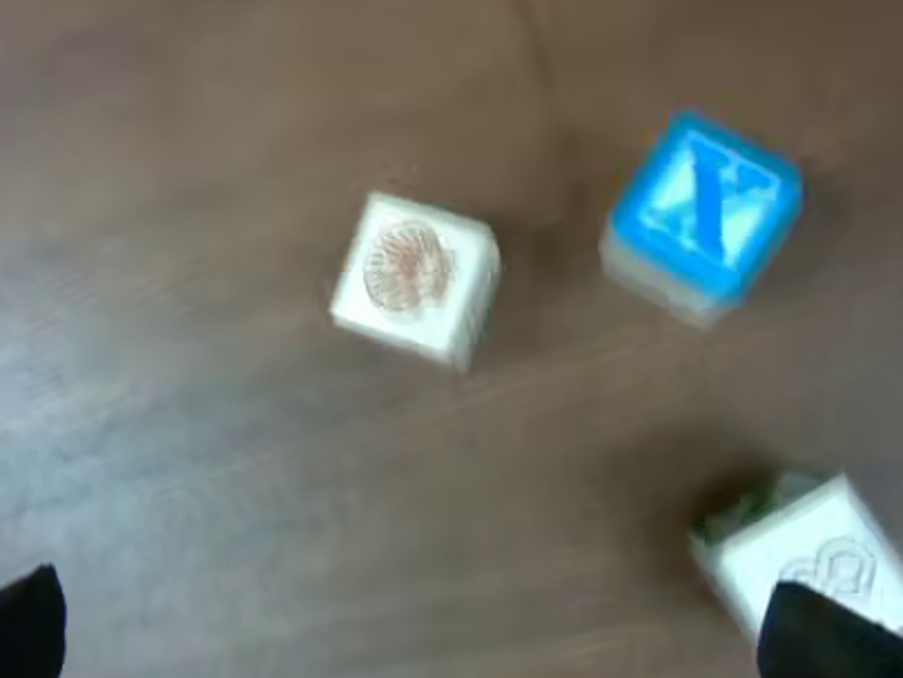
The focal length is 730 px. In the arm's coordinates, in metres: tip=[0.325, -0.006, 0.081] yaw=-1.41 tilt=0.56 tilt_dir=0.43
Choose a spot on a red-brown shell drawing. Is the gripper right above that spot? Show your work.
Red-brown shell drawing: pixel (411, 262)
Going straight down, the gripper lands at: (471, 525)
Error right in the picture ≈ -0.010 m
Error up in the picture ≈ 0.061 m
Picture right, in the arm's axes = (cos(yaw), sin(yaw)) = (cos(-1.41), sin(-1.41)) = (0.160, -0.987)
Picture up, in the arm's axes = (-sin(yaw), cos(yaw)) = (0.987, 0.160)
Move = error right · picture right + error up · picture up = -0.010 · (0.160, -0.987) + 0.061 · (0.987, 0.160) = (0.059, 0.020) m
Target = tip + move = (0.325, -0.006) + (0.059, 0.020) = (0.384, 0.014) m
Distance to move = √(0.059² + 0.020²) = 0.062 m
Lined up (within 0.02 m)? 0.062 ≥ 0.02, so no
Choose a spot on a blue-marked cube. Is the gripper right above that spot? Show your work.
Blue-marked cube: pixel (710, 206)
Going straight down, the gripper lands at: (471, 525)
Error right in the picture ≈ 0.053 m
Error up in the picture ≈ 0.070 m
Picture right, in the arm's axes = (cos(yaw), sin(yaw)) = (cos(-1.41), sin(-1.41)) = (0.160, -0.987)
Picture up, in the arm's axes = (-sin(yaw), cos(yaw)) = (0.987, 0.160)
Move = error right · picture right + error up · picture up = 0.053 · (0.160, -0.987) + 0.070 · (0.987, 0.160) = (0.078, -0.041) m
Target = tip + move = (0.325, -0.006) + (0.078, -0.041) = (0.403, -0.047) m
Distance to move = √(0.078² + (-0.041)²) = 0.088 m
Lined up (within 0.02 m)? 0.088 ≥ 0.02, so no
